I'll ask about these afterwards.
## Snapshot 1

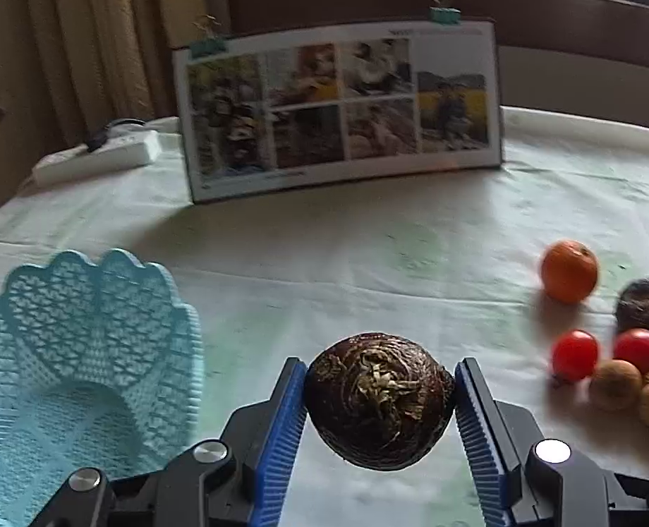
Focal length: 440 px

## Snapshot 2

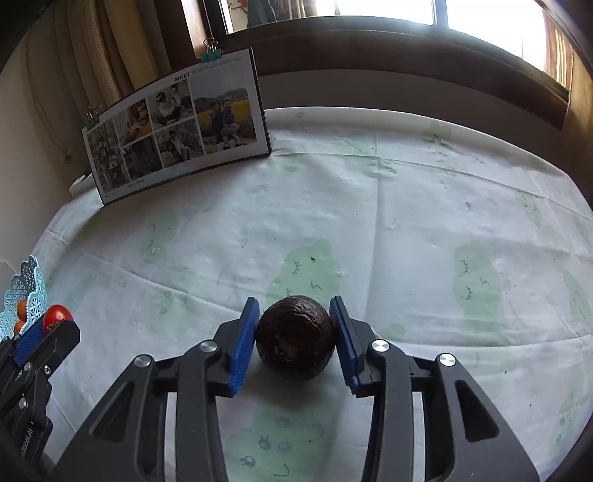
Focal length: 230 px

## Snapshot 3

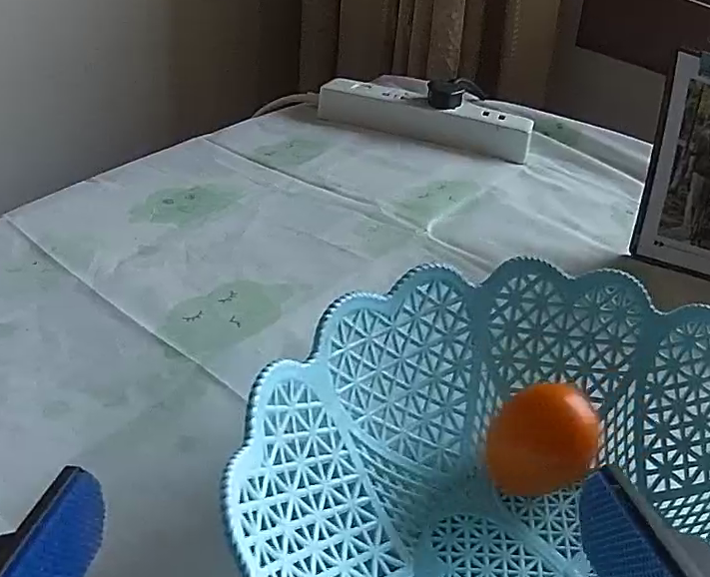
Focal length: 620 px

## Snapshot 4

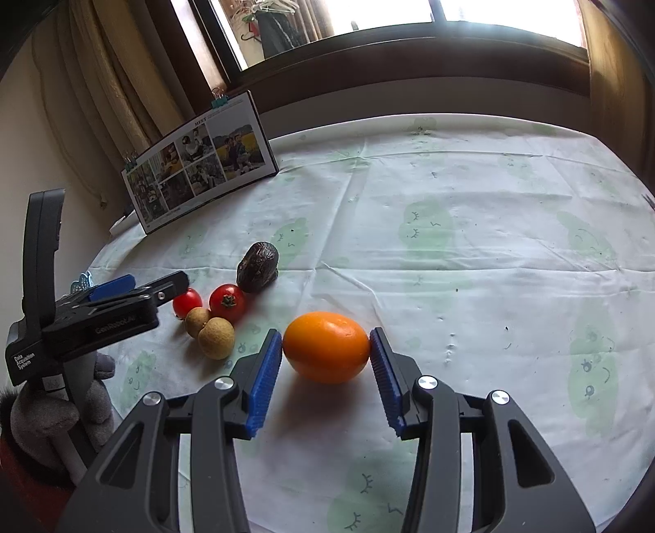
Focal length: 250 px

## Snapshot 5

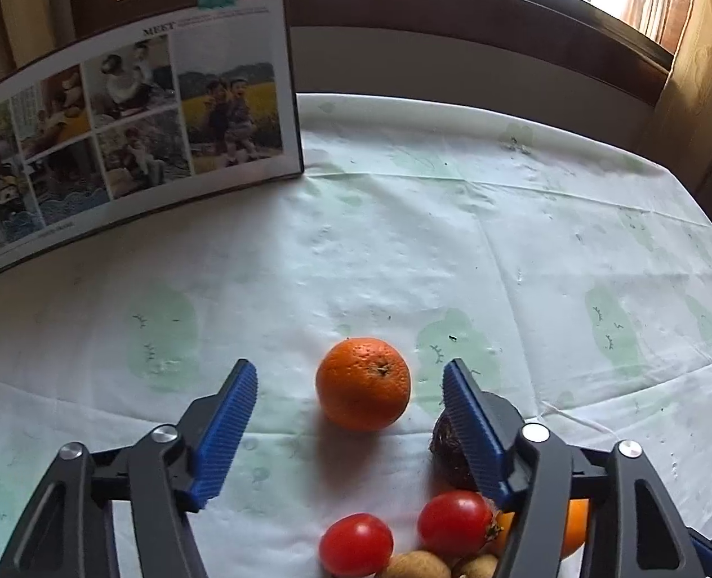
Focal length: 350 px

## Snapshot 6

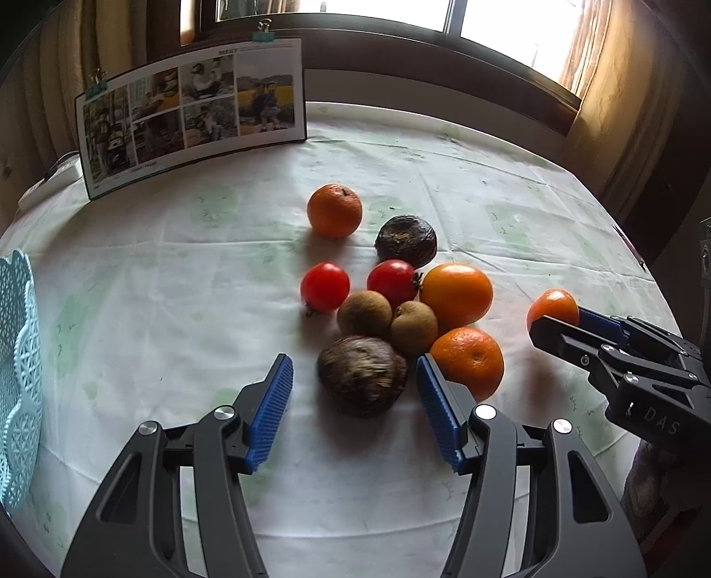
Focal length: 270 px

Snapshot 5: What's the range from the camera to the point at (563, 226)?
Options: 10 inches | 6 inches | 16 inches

10 inches

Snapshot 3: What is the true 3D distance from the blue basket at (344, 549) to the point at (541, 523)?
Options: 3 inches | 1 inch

3 inches

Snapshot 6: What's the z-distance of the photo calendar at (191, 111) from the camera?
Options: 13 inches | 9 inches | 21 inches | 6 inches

9 inches

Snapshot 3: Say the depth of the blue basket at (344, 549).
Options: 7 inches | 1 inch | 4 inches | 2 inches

7 inches

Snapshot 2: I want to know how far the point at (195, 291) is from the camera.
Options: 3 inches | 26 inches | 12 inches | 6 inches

6 inches

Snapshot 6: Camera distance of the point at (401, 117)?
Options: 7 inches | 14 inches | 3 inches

14 inches

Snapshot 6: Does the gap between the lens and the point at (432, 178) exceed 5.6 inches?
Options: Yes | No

Yes

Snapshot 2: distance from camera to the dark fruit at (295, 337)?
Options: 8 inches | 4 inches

4 inches

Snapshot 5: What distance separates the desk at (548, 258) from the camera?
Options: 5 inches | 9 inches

9 inches

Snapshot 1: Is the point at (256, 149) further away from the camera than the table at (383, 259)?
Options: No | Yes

Yes

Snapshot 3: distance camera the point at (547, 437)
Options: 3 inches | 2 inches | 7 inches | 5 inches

7 inches

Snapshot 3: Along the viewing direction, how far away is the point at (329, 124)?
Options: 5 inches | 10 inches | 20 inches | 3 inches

20 inches

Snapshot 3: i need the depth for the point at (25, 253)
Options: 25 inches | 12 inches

12 inches

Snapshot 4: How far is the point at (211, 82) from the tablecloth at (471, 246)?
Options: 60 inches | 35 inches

35 inches

